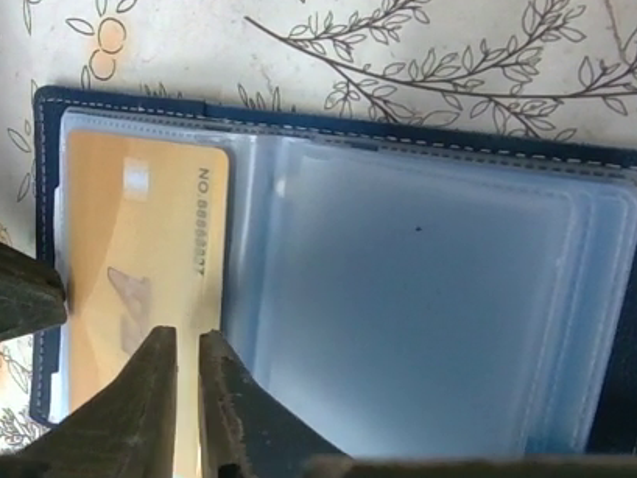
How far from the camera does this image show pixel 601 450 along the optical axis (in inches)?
5.21

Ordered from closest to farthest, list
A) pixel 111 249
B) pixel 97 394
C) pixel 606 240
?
pixel 97 394, pixel 606 240, pixel 111 249

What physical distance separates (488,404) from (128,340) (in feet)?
0.292

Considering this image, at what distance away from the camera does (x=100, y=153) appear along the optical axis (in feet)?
0.537

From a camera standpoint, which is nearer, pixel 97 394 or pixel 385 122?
pixel 97 394

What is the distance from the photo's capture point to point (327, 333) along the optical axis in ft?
0.476

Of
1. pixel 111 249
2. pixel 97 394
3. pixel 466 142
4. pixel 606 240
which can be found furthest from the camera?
pixel 111 249

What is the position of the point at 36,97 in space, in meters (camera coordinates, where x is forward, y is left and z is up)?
(0.186, 0.082, 0.042)

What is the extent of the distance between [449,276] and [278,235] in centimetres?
3.7

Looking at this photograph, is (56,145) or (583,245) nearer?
(583,245)

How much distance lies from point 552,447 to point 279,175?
0.073 metres

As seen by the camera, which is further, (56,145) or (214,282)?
(56,145)

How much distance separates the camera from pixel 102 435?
0.083 metres

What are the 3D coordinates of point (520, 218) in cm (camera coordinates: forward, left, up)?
(12.4, -3.4, 0.3)

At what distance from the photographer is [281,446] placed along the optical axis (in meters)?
0.082

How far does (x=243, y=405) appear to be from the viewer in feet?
0.335

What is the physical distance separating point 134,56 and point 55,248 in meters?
0.060

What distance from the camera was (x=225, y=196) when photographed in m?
0.149

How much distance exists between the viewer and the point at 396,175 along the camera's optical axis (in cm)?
13.5

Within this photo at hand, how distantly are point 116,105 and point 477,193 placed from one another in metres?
0.098

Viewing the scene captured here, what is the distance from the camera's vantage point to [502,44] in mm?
137

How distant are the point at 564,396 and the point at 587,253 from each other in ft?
0.085

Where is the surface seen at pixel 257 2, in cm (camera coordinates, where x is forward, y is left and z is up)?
(15.5, 1.4, 5.4)
